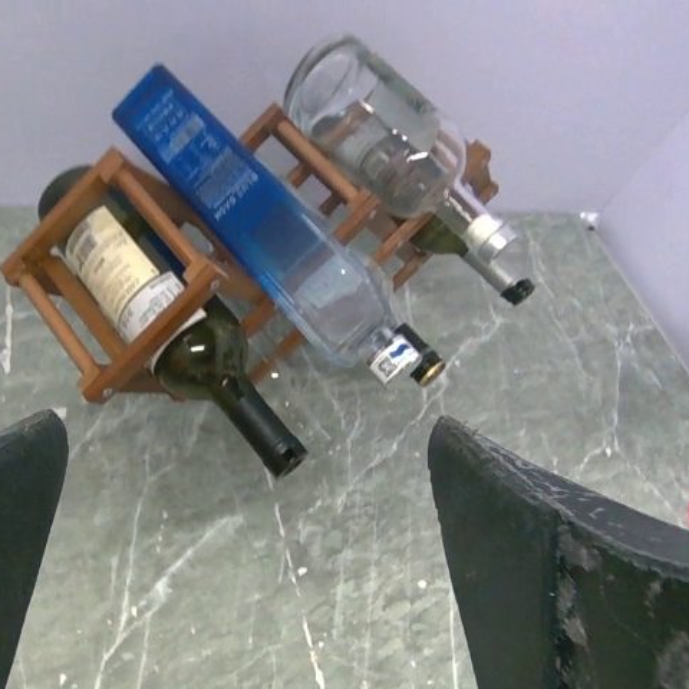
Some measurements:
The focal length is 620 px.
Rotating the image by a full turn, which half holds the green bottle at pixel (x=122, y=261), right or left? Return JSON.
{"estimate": "left"}
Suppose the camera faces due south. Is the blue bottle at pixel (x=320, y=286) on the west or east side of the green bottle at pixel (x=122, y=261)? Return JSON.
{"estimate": "west"}
